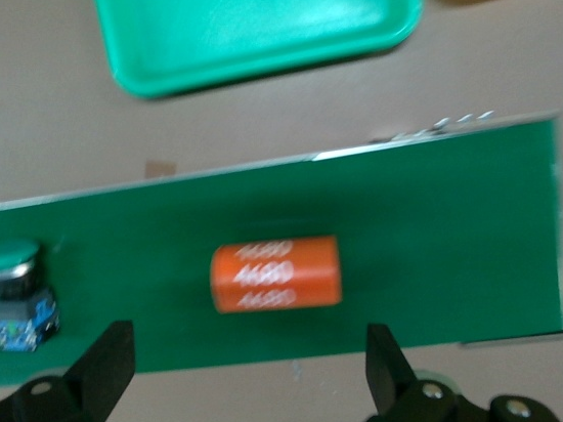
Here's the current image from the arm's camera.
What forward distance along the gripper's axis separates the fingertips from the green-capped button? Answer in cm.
Around 14.0 centimeters to go.

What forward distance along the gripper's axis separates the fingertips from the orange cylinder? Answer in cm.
Around 8.9 centimeters to go.

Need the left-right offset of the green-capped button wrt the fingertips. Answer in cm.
Roughly 19.3 centimeters left for the green-capped button.

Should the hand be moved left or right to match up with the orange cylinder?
It's right for the orange cylinder.

